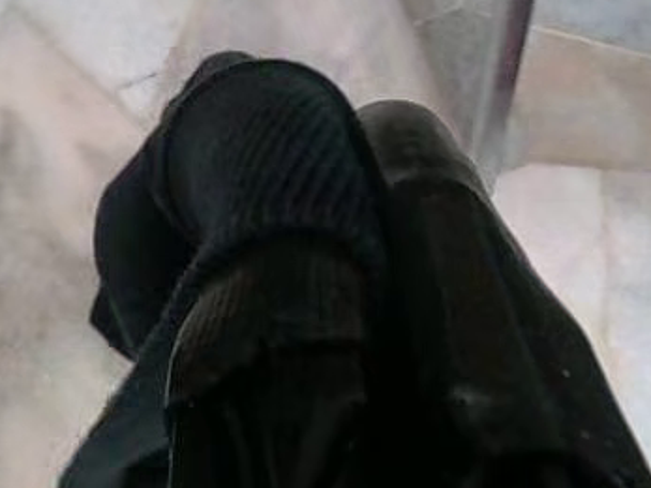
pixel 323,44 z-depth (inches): 29.0
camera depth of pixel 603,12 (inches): 31.0
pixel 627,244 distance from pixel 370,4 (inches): 13.1
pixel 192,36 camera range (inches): 28.4
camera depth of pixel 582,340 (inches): 3.3
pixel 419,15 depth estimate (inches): 29.8
